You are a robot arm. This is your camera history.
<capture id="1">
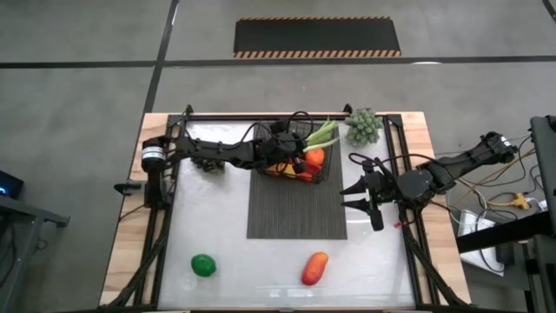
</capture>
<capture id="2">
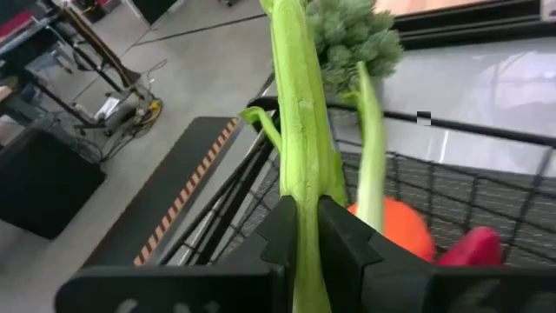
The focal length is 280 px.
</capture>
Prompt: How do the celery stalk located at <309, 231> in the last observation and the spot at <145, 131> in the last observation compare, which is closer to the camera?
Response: The celery stalk located at <309, 231> in the last observation.

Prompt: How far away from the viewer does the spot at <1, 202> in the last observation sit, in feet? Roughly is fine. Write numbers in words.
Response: Six feet.

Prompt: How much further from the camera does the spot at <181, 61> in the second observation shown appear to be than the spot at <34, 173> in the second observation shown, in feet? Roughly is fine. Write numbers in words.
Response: Four feet.

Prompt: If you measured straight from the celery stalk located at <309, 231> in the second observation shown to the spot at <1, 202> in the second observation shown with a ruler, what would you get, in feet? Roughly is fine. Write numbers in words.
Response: Nine feet.

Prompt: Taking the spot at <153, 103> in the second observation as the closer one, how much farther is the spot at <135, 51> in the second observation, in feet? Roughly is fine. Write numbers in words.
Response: Five feet.

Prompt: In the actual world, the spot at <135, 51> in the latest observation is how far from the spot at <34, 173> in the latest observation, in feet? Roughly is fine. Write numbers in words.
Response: Nine feet.

